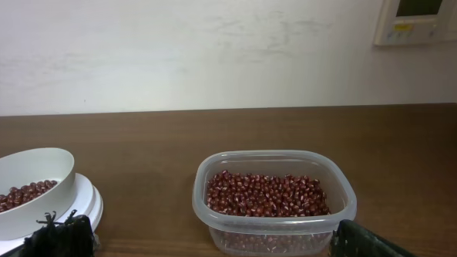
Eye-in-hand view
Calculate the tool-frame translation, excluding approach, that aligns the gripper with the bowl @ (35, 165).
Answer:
Left by 9.3 inches, then down by 3.7 inches
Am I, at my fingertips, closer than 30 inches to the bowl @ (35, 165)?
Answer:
Yes
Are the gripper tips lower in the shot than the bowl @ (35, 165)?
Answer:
Yes
